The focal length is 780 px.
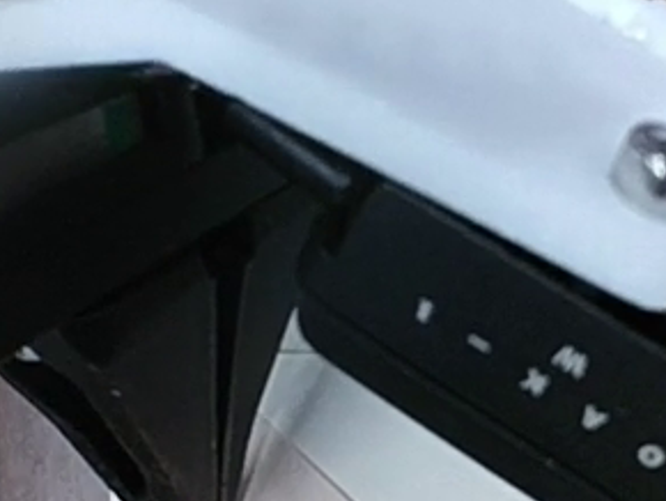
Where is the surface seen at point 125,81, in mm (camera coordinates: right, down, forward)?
(-23, -18, 82)

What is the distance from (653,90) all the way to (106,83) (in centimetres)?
5.5

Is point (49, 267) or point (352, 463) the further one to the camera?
point (352, 463)

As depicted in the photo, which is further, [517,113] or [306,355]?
[306,355]

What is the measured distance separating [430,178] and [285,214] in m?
0.061

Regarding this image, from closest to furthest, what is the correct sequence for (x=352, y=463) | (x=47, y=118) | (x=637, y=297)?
1. (x=637, y=297)
2. (x=47, y=118)
3. (x=352, y=463)

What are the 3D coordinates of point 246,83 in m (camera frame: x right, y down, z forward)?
(-0.006, -0.011, 0.051)

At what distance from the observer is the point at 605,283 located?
0.046 metres

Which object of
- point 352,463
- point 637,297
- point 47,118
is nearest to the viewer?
point 637,297

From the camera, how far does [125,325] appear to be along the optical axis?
0.090 meters

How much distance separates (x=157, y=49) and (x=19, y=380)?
9.3cm

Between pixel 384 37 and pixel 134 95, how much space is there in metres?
0.039

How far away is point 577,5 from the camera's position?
0.072m

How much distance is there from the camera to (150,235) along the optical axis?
3.47 inches

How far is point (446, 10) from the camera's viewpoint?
0.062 meters

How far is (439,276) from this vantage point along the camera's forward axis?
0.054 metres

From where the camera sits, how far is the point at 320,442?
15.0cm

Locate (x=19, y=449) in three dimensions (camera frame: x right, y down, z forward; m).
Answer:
(-0.073, 0.044, 0.167)

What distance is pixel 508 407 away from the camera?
0.055m

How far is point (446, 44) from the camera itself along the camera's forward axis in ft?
0.185
